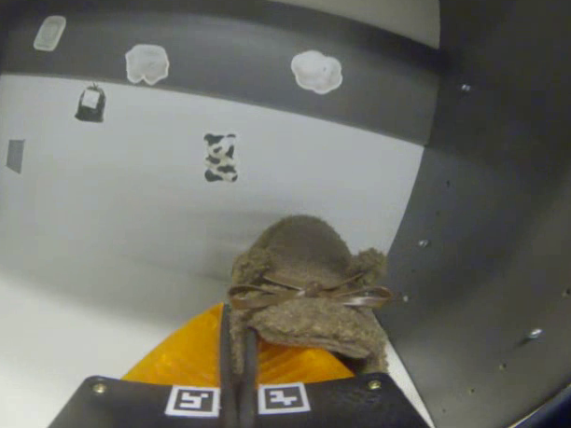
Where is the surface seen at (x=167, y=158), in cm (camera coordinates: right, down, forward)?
(-10.9, -5.8, 25.7)

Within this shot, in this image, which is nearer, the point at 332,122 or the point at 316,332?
the point at 316,332

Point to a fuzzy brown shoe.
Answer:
(302, 294)

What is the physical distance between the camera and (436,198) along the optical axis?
10.13 inches

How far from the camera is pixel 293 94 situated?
0.820 ft

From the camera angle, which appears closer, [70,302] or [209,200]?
[70,302]

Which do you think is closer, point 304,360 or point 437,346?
point 304,360

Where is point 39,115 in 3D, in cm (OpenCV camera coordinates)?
(-25.5, -11.2, 22.0)

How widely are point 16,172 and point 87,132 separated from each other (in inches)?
4.73

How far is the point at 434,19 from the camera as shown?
0.233 m

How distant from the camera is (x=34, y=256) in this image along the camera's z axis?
0.747 feet

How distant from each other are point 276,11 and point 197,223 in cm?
24.6

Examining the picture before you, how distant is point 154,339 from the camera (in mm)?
204

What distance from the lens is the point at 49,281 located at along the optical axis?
21.1 centimetres

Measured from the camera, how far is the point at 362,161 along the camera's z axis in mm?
281

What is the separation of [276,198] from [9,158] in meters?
0.312

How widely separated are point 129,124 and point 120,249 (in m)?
0.151

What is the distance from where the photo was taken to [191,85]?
0.771 ft
